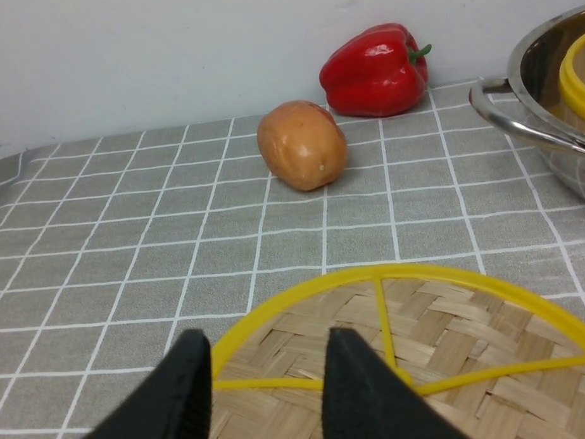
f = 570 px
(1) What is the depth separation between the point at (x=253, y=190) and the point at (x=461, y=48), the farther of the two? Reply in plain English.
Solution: The depth gap between the point at (x=253, y=190) and the farther point at (x=461, y=48) is 78 millimetres.
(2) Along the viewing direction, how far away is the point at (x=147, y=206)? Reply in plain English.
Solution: Measured from the camera, the point at (x=147, y=206) is 478 millimetres away.
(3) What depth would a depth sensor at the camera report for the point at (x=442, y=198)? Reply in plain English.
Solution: The distance between the lens and the point at (x=442, y=198) is 413 millimetres.
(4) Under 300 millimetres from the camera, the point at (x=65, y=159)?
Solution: No.
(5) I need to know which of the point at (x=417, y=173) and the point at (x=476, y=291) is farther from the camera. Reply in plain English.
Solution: Comparing the point at (x=476, y=291) and the point at (x=417, y=173), the more distant object is the point at (x=417, y=173).
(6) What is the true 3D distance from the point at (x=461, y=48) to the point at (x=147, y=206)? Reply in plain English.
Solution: Between the point at (x=461, y=48) and the point at (x=147, y=206), the distance is 322 millimetres.
